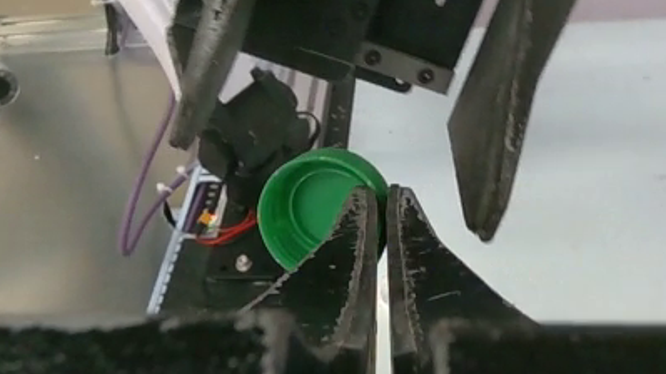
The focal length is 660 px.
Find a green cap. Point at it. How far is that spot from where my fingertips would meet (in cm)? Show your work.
Where the fingertips would meet: pixel (384, 198), depth ≈ 14.9 cm
Green cap: pixel (306, 194), depth ≈ 16.0 cm
Forward = object depth - fingertip depth = 16.0 - 14.9 = 1.1 cm
Right of the fingertips ≈ -1.9 cm
Down from the fingertips ≈ 0.0 cm
Distance = √(forward² + right² + down²) = √(1.1² + (-1.9)² + 0.0²) = 2.2 cm
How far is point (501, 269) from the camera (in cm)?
57.4
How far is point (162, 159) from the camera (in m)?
0.72
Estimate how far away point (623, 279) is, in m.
0.56
